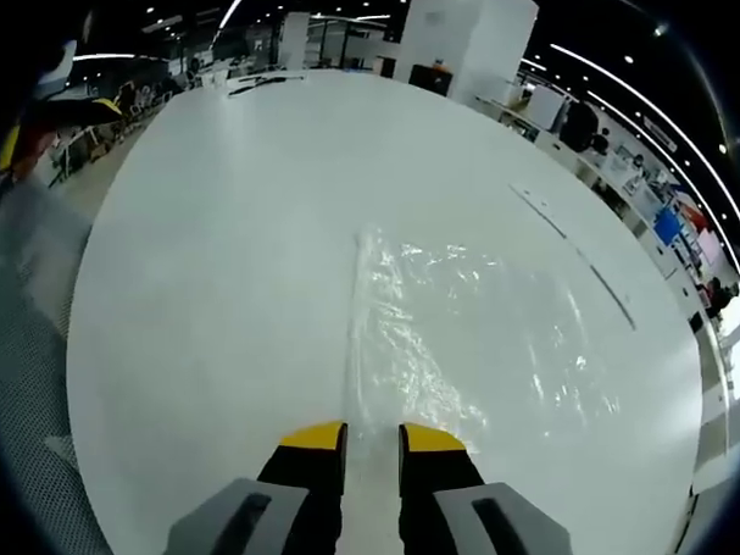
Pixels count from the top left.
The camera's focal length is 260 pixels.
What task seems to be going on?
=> The gripper seems to be handling a clear sheet or bag lying on a table.
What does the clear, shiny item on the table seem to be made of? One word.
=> Plastic
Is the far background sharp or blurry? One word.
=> Blurry
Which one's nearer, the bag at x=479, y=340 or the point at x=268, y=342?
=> point at x=268, y=342
